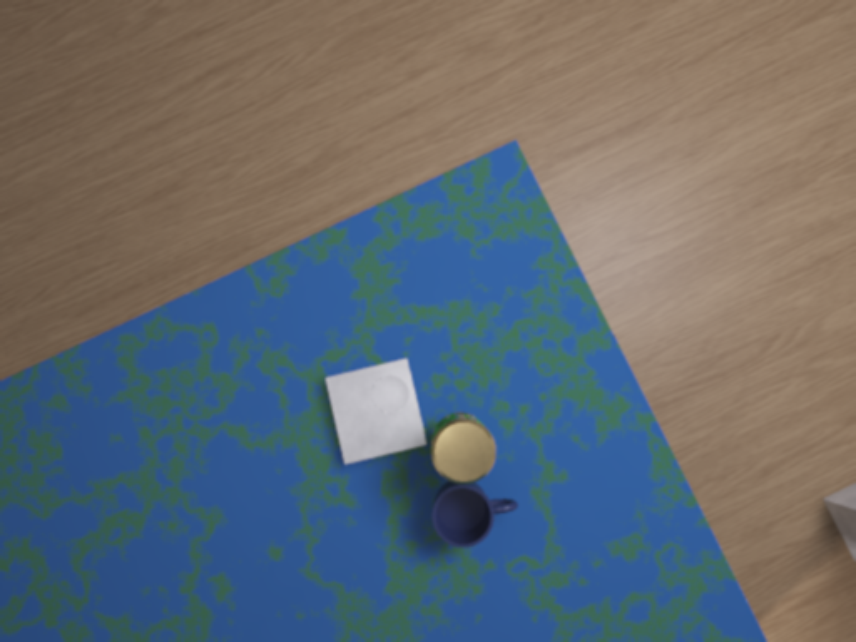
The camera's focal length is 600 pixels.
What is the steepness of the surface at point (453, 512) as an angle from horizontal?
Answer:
0 degrees
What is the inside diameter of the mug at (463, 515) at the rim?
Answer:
66mm
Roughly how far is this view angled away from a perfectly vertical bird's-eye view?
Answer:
4 degrees
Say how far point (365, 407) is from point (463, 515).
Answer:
190mm
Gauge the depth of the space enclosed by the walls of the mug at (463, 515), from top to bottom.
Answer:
51mm
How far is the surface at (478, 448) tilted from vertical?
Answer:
90 degrees
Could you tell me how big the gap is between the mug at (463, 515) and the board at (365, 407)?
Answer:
56mm
